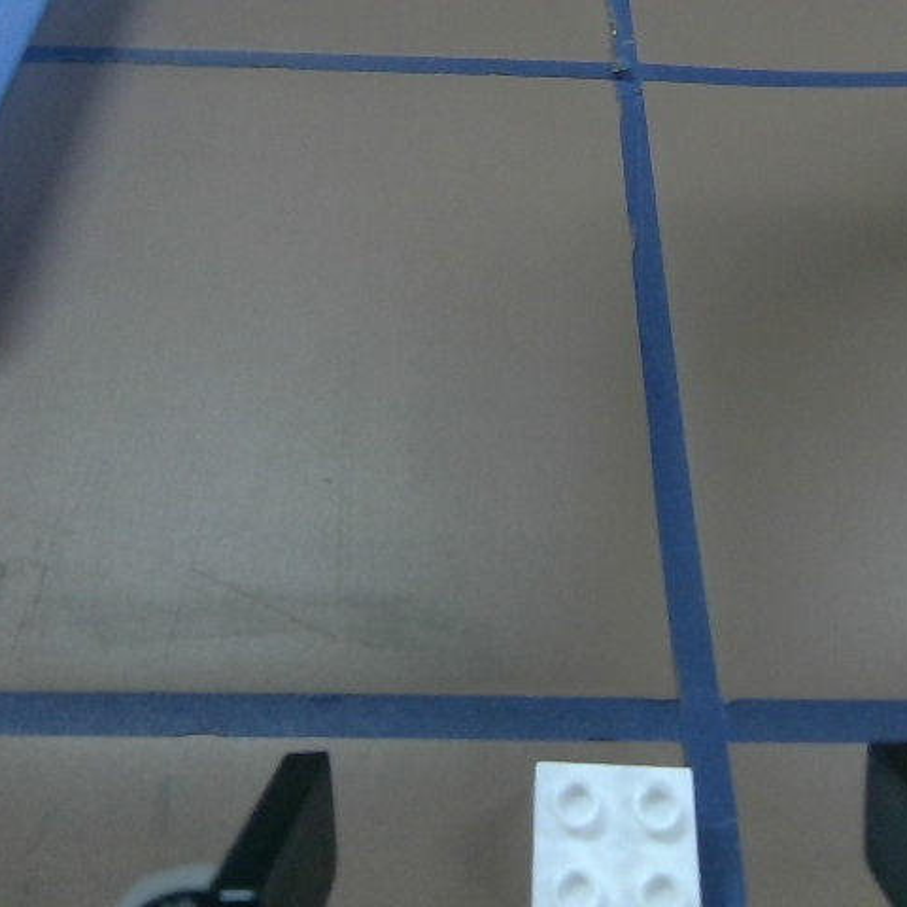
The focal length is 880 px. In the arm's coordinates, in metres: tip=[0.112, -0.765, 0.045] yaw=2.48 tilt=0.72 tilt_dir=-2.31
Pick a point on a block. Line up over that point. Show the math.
Block: at (615, 830)
Going straight down, the gripper lands at: (584, 793)
Offset right in the picture ≈ 0.006 m
Offset up in the picture ≈ -0.006 m
Picture right, in the arm's axes = (cos(yaw), sin(yaw)) = (cos(2.48), sin(2.48)) = (-0.789, 0.614)
Picture up, in the arm's axes = (-sin(yaw), cos(yaw)) = (-0.614, -0.789)
Move = offset right × picture right + offset up × picture up = 0.006 × (-0.789, 0.614) + (-0.006) × (-0.614, -0.789) = (-0.001, 0.008) m
Target = tip + move = (0.112, -0.765) + (-0.001, 0.008) = (0.111, -0.757) m
Distance to move = √((-0.001)² + 0.008²) = 0.008 m
Lined up before the move (within 0.02 m)? 0.008 < 0.02, so yes
